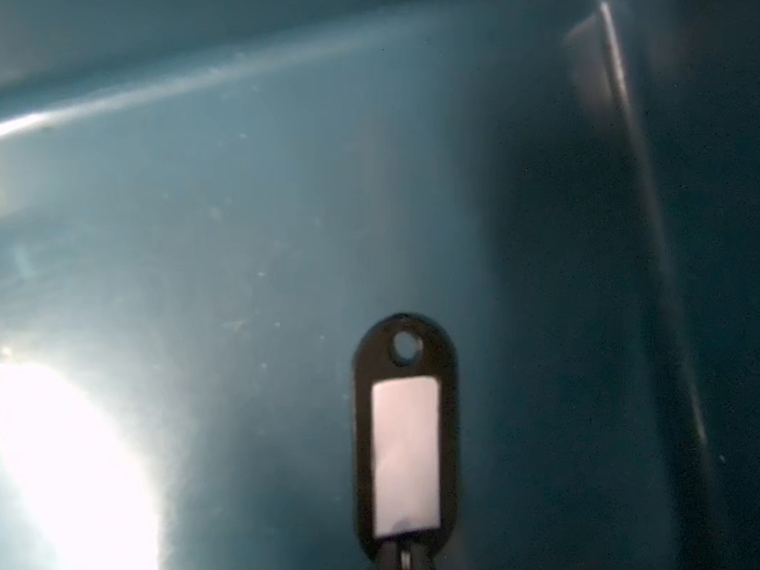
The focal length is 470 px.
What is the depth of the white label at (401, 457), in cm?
9.5
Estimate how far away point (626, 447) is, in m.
0.113
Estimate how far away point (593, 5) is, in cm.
10.3
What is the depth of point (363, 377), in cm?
9.1
